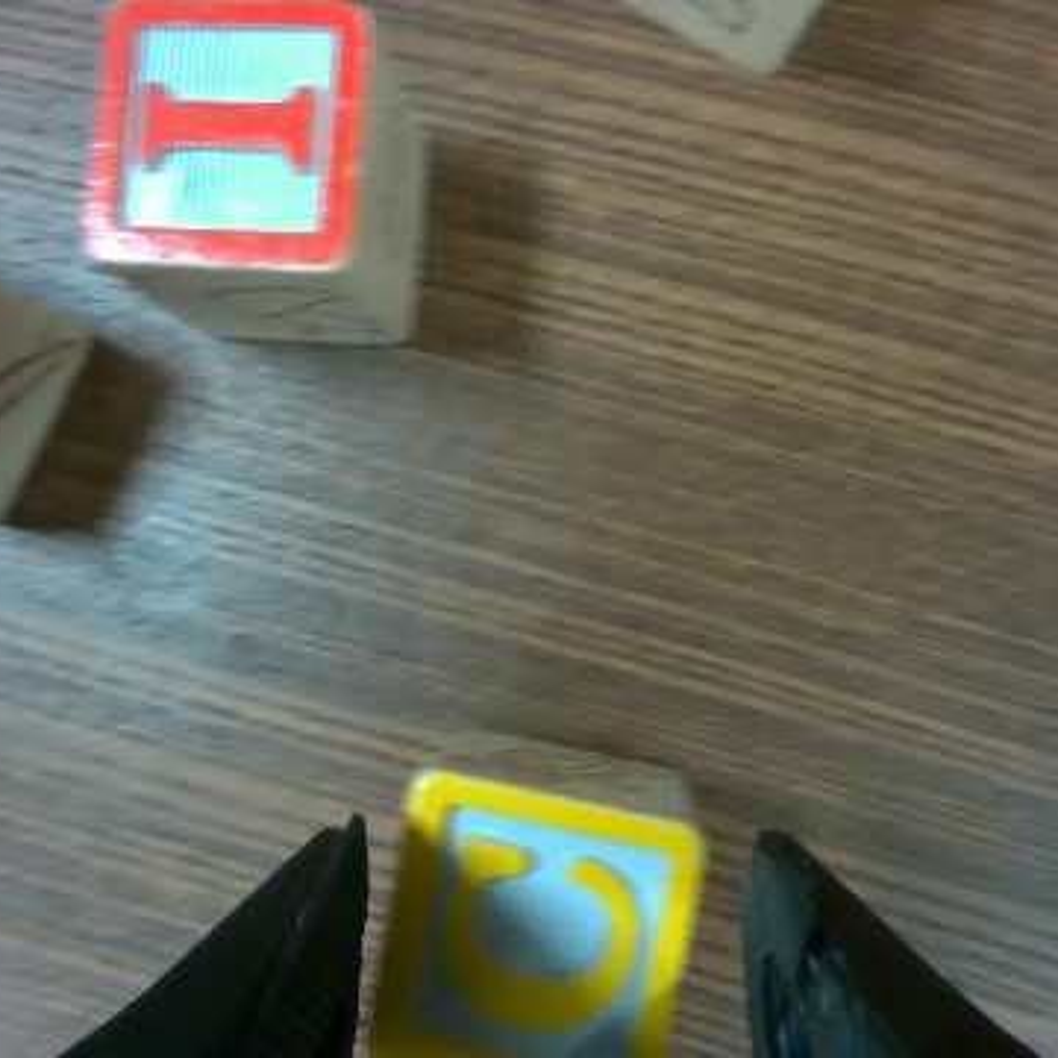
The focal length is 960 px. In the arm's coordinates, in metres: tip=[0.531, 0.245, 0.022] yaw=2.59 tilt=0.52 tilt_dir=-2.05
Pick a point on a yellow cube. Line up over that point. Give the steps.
Yellow cube: pixel (548, 894)
Where the gripper would land: (553, 875)
Error right in the image: about -0.001 m
Error up in the image: about -0.001 m
Image right, in the arm's axes = (cos(yaw), sin(yaw)) = (cos(2.59), sin(2.59)) = (-0.852, 0.524)
Image up, in the arm's axes = (-sin(yaw), cos(yaw)) = (-0.524, -0.852)
Move = error right * image right + error up * image up = -0.001 * (-0.852, 0.524) + (-0.001) * (-0.524, -0.852) = (0.001, 0.000) m
Target = tip + move = (0.531, 0.245) + (0.001, 0.000) = (0.532, 0.245) m
Length of the move = sqrt(0.001^2 + 0.000^2) = 0.001 m
Lined up before the move (within 0.02 m)? 0.001 < 0.02, so yes
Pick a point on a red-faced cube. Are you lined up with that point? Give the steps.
Red-faced cube: pixel (254, 216)
Where the gripper would land: (553, 875)
Error right in the image: about -0.032 m
Error up in the image: about 0.067 m
Image right, in the arm's axes = (cos(yaw), sin(yaw)) = (cos(2.59), sin(2.59)) = (-0.852, 0.524)
Image up, in the arm's axes = (-sin(yaw), cos(yaw)) = (-0.524, -0.852)
Move = error right * image right + error up * image up = -0.032 * (-0.852, 0.524) + 0.067 * (-0.524, -0.852) = (-0.008, -0.074) m
Target = tip + move = (0.531, 0.245) + (-0.008, -0.074) = (0.523, 0.171) m
Length of the move = sqrt((-0.008)^2 + (-0.074)^2) = 0.074 m
Lined up (within 0.02 m)? 0.074 >= 0.02, so no
